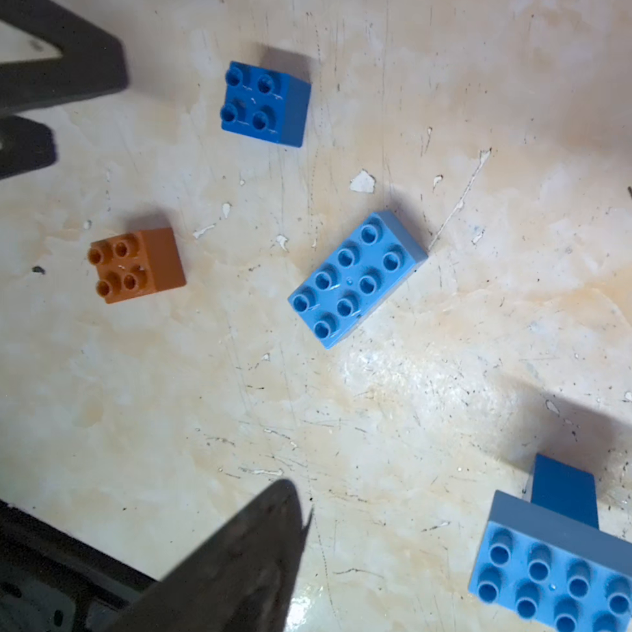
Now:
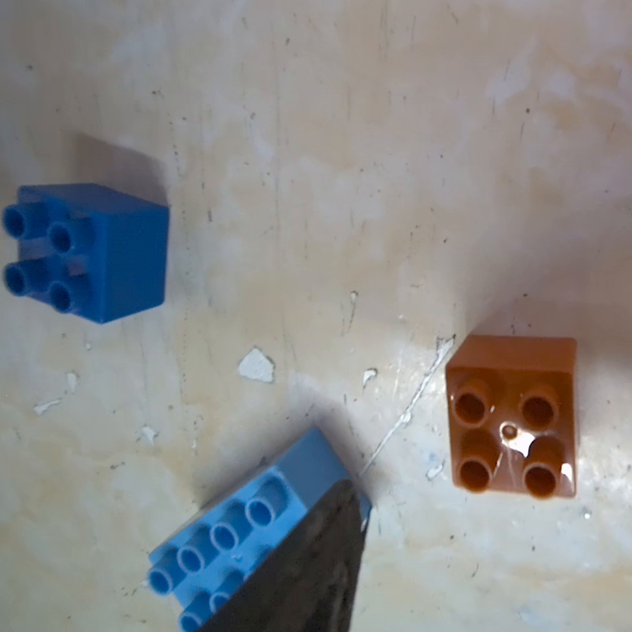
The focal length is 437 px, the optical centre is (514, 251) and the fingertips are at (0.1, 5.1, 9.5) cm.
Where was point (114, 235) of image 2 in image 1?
[290, 88]
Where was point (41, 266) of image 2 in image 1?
[242, 108]
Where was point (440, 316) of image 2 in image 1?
[482, 137]
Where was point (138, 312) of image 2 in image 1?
[291, 145]
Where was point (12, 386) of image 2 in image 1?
[178, 219]
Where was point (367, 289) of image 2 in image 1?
[438, 125]
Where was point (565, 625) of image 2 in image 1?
[558, 329]
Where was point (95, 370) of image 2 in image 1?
[245, 199]
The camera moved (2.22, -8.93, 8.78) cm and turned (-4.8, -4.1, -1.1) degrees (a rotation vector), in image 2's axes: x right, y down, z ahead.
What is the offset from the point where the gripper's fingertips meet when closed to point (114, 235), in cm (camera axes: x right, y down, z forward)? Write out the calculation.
Match in image 1: (290, 88)
Lens distortion: small
Without the rotation = (290, 88) rotated by (4.8, 4.1, 1.1) degrees = (325, 47)
Shift in x = 325 - 114 = 211 px
Pixels from centre = 325 - 514 = -189 px
Depth = (focal length * move right - pixels from centre * move ahead) / shift = (437 * 2.22 - (-189) * 8.78) / 211 = (970.14 - (-1659.42)) / 211 = 2629.56 / 211 = 12.5 cm
Right of the camera = (x - centre x) * depth / focal length = (114 - 514) * 12.5 / 437 = -11.4 cm
Down from the camera = (y - centre y) * depth / focal length = (235 - 251) * 12.5 / 437 = -0.5 cm
Offset = (right, down, depth) - fingertips = (-11.4, -0.5, 12.5) - (0.1, 5.1, 9.5) = (-11.5, -5.6, 3.0) cm
Between the fingers? no
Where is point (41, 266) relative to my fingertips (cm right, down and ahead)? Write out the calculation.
Match in image 1: (242, 108)
Lens distortion: small
Without the rotation = (242, 108) rotated by (4.8, 4.1, 1.1) degrees = (279, 68)
Shift in x = 279 - 41 = 238 px
Pixels from centre = 279 - 514 = -235 px
Depth = (focal length * move right - pixels from centre * move ahead) / shift = (437 * 2.22 - (-235) * 8.78) / 238 = (970.14 - (-2063.3)) / 238 = 3033.44 / 238 = 12.7 cm
Right of the camera = (x - centre x) * depth / focal length = (41 - 514) * 12.7 / 437 = -13.7 cm
Down from the camera = (y - centre y) * depth / focal length = (266 - 251) * 12.7 / 437 = 0.4 cm
Offset = (right, down, depth) - fingertips = (-13.7, 0.4, 12.7) - (0.1, 5.1, 9.5) = (-13.8, -4.7, 3.2) cm
Between the fingers? no
